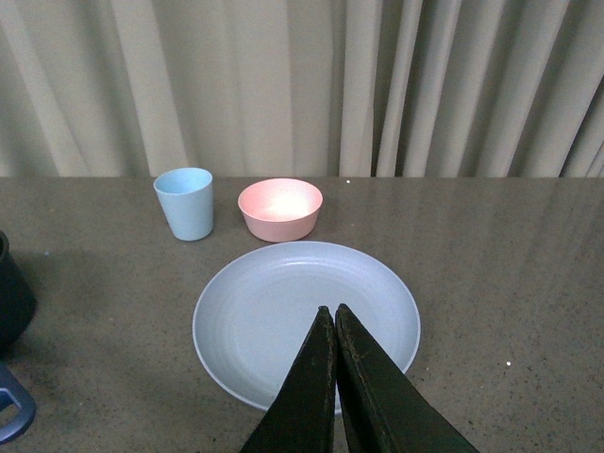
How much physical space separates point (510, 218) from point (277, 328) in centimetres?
42.3

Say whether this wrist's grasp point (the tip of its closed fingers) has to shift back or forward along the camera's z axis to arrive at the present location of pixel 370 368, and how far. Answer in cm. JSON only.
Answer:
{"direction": "back", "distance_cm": 2.7}

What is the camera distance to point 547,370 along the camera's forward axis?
0.356 m

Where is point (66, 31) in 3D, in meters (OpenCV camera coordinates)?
(-0.355, -0.300, 0.560)

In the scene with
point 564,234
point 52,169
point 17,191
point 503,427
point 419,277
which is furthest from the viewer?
point 52,169

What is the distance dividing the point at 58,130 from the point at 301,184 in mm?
443

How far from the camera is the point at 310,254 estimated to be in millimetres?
471

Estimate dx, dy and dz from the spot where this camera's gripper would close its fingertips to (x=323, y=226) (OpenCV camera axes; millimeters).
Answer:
(23, -28, 463)

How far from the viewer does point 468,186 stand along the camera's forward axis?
68.5 centimetres

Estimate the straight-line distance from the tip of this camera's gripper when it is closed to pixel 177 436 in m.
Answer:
0.271

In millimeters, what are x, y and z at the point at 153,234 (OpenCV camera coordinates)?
(-218, 5, 548)

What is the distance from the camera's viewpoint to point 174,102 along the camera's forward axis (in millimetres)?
619

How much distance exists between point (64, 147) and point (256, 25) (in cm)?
41.0

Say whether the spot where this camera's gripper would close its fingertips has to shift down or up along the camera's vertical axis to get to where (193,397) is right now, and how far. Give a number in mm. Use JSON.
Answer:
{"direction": "down", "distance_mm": 125}

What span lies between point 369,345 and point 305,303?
34.2cm

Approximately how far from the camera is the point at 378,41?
54.9 cm

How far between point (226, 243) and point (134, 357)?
0.203m

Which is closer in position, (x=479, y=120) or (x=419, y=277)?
(x=419, y=277)

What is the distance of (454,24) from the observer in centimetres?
53.0

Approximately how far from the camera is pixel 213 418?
0.315m

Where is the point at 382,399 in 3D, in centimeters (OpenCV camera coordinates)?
(1.4, 3.0, 6.6)

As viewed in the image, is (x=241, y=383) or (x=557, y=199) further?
(x=557, y=199)

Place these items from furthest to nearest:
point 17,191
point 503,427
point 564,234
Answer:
point 17,191, point 564,234, point 503,427

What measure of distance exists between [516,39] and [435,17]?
0.493ft

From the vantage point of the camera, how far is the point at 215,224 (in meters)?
0.573

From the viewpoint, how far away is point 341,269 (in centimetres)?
45.8

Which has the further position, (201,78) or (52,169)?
(52,169)
